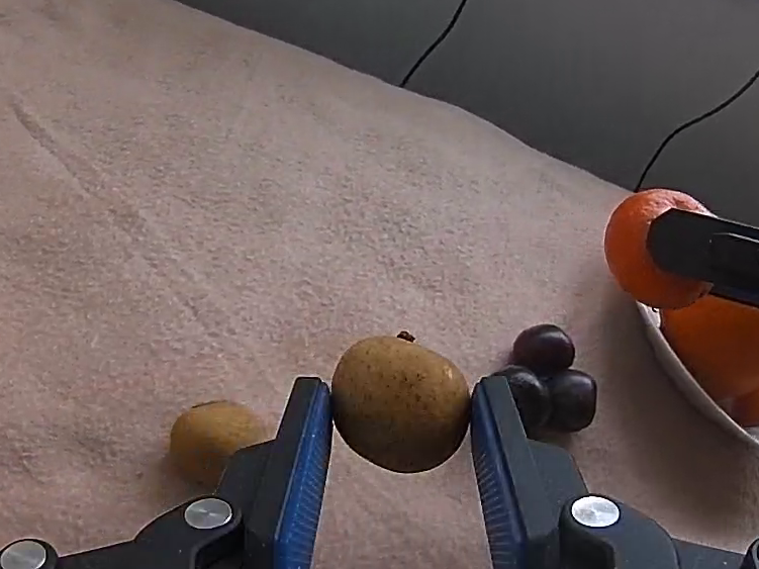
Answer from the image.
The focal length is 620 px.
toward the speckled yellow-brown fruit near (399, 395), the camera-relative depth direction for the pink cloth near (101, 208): closer
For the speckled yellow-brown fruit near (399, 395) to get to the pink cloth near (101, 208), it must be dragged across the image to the left.
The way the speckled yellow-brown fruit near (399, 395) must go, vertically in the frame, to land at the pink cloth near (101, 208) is up.
